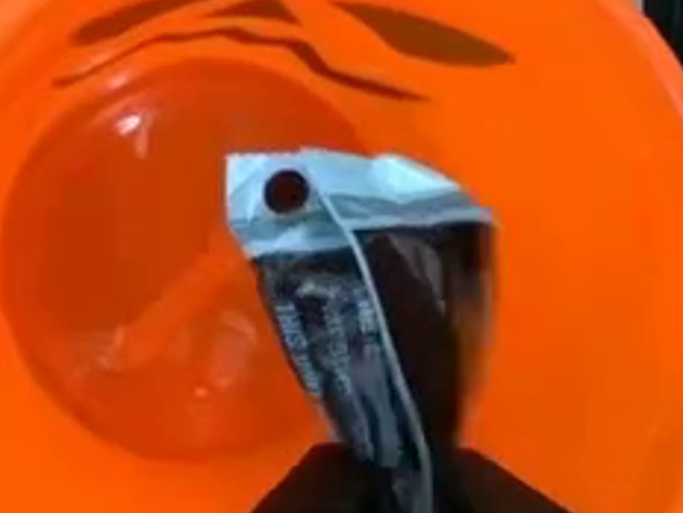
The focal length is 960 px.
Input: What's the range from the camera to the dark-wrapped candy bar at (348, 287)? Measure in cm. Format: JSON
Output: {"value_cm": 9.9}
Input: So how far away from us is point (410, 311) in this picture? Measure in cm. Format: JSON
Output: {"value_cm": 10.0}
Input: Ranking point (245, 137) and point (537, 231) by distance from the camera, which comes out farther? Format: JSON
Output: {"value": "point (245, 137)"}
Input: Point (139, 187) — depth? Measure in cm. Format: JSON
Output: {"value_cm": 24.5}
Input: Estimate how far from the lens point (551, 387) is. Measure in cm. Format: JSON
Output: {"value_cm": 20.5}
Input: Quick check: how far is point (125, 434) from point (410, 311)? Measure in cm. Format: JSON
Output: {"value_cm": 16.9}
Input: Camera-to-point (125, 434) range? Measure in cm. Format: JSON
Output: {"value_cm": 25.0}
